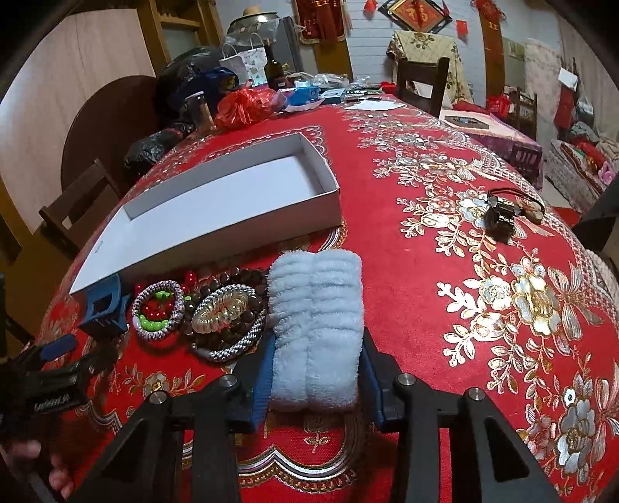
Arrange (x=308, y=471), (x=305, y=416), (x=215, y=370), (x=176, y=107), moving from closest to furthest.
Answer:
(x=308, y=471), (x=305, y=416), (x=215, y=370), (x=176, y=107)

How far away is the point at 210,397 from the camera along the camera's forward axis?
6.8 centimetres

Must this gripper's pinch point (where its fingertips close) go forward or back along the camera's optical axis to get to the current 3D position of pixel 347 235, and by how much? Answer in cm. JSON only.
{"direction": "forward", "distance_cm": 6.1}

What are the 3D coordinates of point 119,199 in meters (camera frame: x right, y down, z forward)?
(-0.838, -0.332, 0.755)

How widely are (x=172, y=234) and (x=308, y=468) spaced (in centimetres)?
27.8

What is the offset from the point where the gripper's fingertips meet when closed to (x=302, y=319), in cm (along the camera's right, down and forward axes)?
(-0.5, -1.6, -1.9)

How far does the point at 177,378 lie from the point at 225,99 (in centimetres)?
82.5

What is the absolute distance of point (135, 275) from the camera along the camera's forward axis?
0.19 meters

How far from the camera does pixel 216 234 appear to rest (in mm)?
179

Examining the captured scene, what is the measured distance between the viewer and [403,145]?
0.999ft

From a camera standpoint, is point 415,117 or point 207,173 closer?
point 207,173

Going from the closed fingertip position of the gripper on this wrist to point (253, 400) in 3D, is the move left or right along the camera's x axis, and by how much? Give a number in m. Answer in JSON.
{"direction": "left", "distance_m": 0.021}

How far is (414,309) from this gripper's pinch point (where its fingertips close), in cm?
6.4

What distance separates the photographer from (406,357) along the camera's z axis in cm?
11.7

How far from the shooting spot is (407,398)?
6.8 centimetres

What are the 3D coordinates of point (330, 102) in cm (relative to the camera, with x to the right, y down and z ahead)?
(6.3, -56.9, 63.4)

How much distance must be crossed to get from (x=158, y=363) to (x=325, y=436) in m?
0.13

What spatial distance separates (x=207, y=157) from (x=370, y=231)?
1.500 ft

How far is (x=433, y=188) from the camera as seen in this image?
0.21 meters

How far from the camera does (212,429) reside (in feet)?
0.18

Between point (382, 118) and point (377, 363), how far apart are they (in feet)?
1.75

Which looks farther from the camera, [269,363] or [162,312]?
[162,312]

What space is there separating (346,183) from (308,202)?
0.09 meters

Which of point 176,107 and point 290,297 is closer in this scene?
point 290,297

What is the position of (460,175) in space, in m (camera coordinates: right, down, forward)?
(0.180, -0.120, 0.227)

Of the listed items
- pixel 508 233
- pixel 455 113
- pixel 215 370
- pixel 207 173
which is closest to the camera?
pixel 215 370

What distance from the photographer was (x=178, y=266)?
0.20 metres
